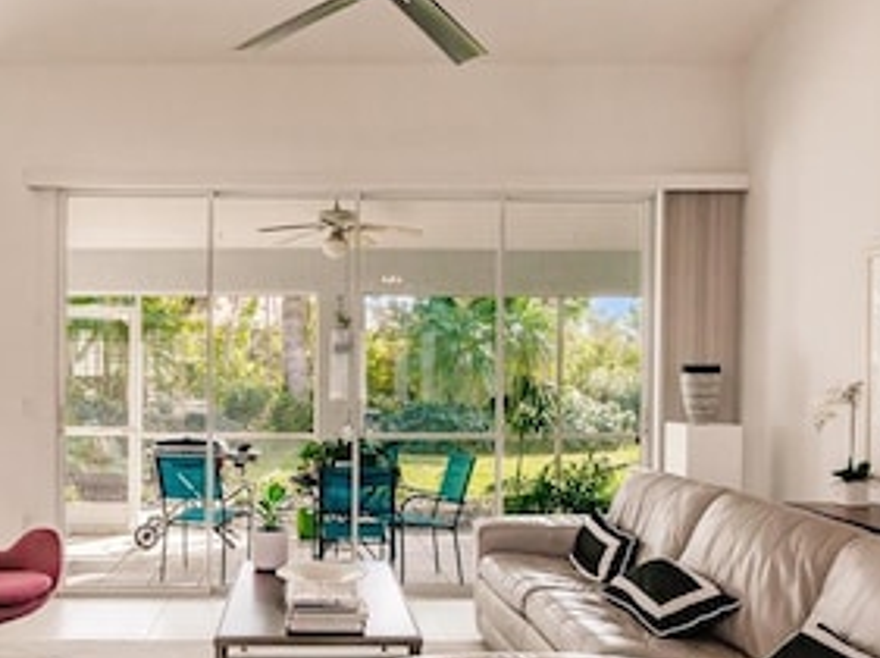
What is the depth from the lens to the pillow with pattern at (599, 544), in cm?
442.0
